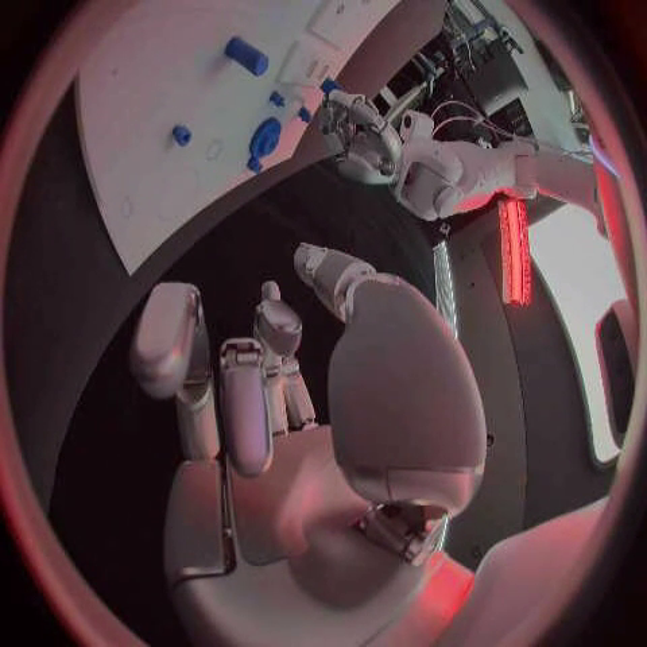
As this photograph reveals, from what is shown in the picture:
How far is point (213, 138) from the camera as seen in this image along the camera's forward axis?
0.142 m

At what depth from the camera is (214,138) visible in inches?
5.66

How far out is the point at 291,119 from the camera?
237 mm

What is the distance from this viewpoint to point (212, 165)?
173 millimetres

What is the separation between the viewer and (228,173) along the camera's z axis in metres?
0.217

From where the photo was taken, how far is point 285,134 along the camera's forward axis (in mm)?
262

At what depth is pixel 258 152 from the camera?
0.224 metres

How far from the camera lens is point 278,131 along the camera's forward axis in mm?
218
